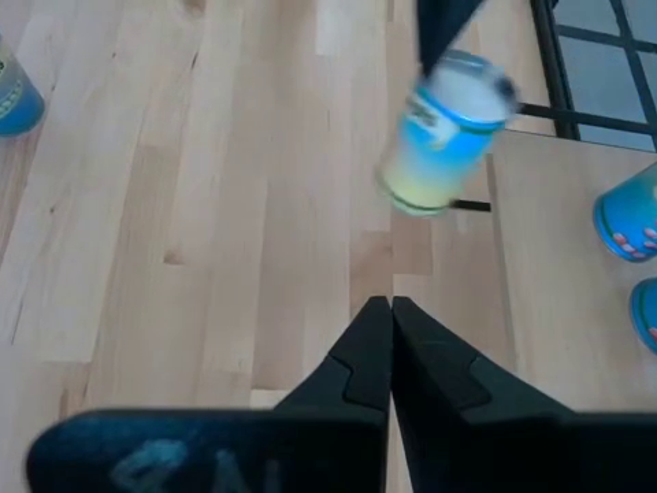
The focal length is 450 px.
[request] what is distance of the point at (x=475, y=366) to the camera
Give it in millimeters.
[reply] 68 mm
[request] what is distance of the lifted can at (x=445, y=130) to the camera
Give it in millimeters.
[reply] 275 mm
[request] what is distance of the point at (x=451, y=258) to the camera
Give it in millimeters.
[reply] 502 mm
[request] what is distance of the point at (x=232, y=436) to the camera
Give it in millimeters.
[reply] 34 mm
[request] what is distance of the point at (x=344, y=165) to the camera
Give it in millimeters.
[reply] 518 mm
